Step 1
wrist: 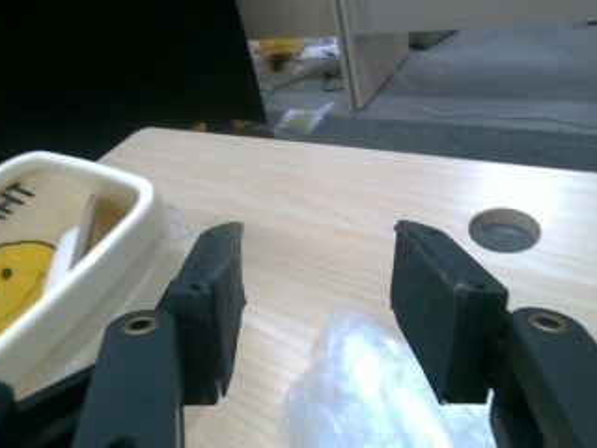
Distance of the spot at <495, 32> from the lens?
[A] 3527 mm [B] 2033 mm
B
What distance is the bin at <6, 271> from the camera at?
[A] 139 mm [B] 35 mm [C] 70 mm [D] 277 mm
D
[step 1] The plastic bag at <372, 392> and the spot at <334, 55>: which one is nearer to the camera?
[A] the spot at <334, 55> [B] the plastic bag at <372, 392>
B
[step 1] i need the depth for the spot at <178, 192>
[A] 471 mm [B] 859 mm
A
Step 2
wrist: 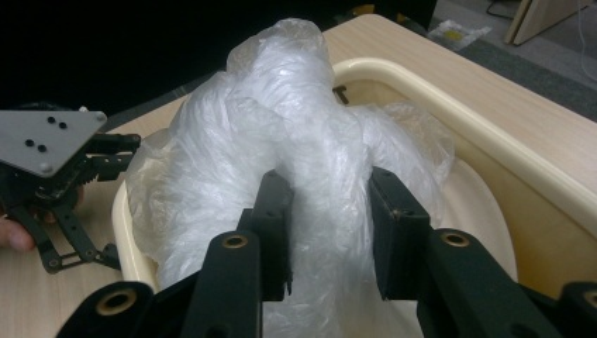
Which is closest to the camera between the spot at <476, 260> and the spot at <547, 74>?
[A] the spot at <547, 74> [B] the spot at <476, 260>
B
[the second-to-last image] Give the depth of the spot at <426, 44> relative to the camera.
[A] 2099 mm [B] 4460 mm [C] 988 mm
A
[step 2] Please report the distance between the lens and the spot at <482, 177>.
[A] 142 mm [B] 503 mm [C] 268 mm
A
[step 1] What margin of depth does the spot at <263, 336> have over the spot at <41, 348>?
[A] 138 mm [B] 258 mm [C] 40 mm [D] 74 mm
A
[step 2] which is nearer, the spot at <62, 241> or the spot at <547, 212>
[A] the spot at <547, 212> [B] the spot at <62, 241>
A
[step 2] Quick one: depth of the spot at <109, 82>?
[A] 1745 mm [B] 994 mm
B
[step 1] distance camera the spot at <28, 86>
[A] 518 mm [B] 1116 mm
B
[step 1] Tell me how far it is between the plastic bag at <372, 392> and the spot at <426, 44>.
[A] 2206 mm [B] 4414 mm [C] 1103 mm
A
